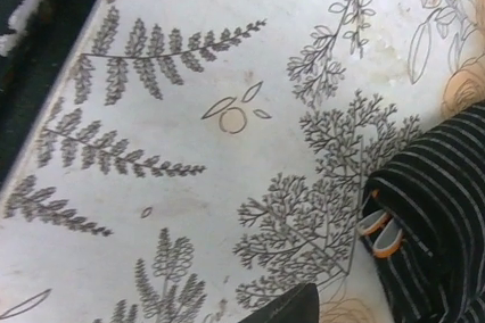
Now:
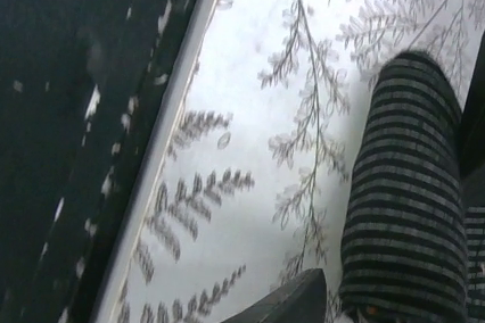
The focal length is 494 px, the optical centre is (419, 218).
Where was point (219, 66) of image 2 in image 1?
out of view
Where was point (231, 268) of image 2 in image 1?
[250, 25]
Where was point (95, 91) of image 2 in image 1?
out of view
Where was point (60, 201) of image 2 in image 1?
out of view
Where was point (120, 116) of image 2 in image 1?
out of view
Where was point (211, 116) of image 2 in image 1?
out of view
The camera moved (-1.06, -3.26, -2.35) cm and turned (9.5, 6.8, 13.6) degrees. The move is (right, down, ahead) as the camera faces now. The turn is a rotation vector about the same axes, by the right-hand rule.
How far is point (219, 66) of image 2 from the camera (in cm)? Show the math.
In image 1: out of view, so can't triangulate
Depth by eye ≈ 15.1 cm
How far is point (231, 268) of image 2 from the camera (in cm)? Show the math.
In image 1: (250, 25)
Lens distortion: small
Corrected for the turn = (250, 25) rotated by (-9.5, -6.8, -13.6) degrees = (159, 158)
Parallax in y = 158 - 268 = -110 px
Pixels from centre = 158 - 218 = -60 px
Depth = (focal length · move down - pixels from centre · move ahead) / parallax = (494 · (-3.26) - (-60) · (-2.35)) / (-110) = (-1610.44 - 141) / (-110) = -1751.44 / (-110) = 15.9 cm
